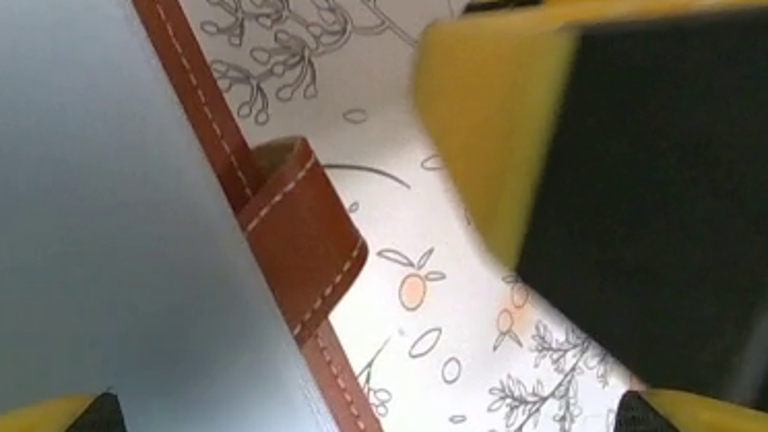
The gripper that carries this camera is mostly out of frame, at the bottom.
fingertip line-up move for the brown card holder @ 304,242 ... left: 10 mm; up: 1 mm
the brown card holder @ 304,242 along-axis offset from fingertips ... 39 mm
